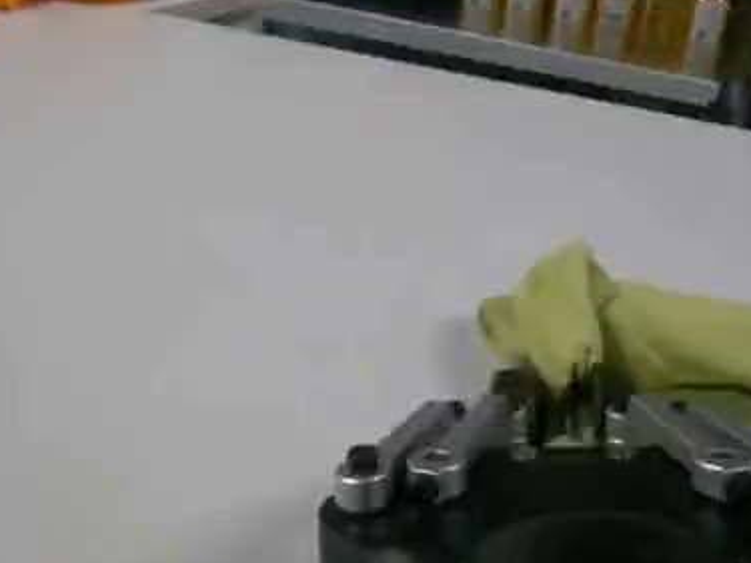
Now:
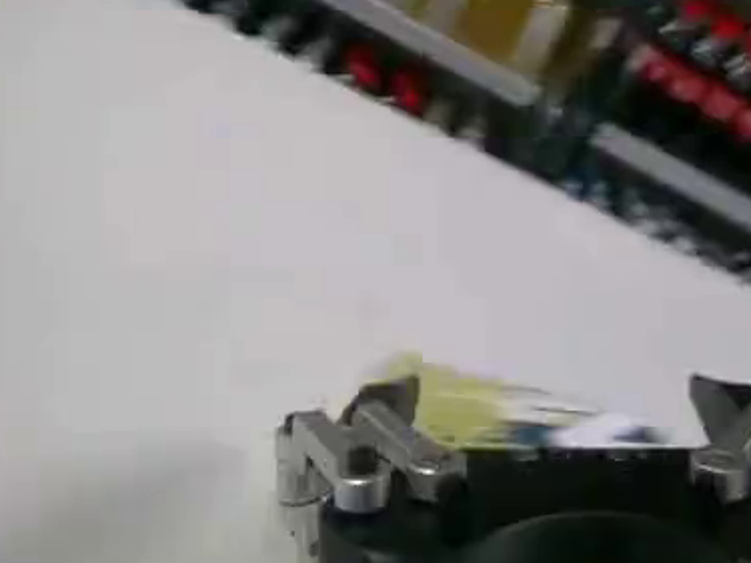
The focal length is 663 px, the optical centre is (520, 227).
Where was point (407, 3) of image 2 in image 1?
[576, 43]
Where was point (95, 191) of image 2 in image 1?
[383, 174]
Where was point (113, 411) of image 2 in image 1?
[442, 297]
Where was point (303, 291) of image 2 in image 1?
[560, 219]
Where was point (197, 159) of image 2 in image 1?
[448, 148]
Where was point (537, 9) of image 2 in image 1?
[697, 9]
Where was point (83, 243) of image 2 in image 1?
[386, 204]
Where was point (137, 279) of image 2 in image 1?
[431, 221]
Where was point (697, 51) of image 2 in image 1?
out of view
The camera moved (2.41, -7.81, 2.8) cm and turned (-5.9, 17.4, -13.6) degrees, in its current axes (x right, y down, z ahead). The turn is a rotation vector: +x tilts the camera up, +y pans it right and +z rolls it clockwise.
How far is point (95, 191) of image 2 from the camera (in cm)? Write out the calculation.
Match in image 1: (383, 174)
Lens distortion: small
Corrected for the turn = (383, 174) rotated by (5.9, -17.4, 13.6) degrees = (177, 33)
Parallax in y = 33 − 191 = -158 px
Pixels from centre = 33 − 227 = -194 px
Depth = (focal length × move down − pixels from centre × move ahead) / parallax = (663 × (-7.81) − (-194) × 2.8) / (-158) = (-5178.03 − (-543.2)) / (-158) = -4634.83 / (-158) = 29.3 cm
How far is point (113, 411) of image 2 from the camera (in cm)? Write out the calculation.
Match in image 1: (442, 297)
Lens distortion: small
Corrected for the turn = (442, 297) rotated by (5.9, -17.4, 13.6) degrees = (218, 184)
Parallax in y = 184 − 411 = -227 px
Pixels from centre = 184 − 227 = -43 px
Depth = (focal length × move down − pixels from centre × move ahead) / parallax = (663 × (-7.81) − (-43) × 2.8) / (-227) = (-5178.03 − (-120.4)) / (-227) = -5057.63 / (-227) = 22.3 cm
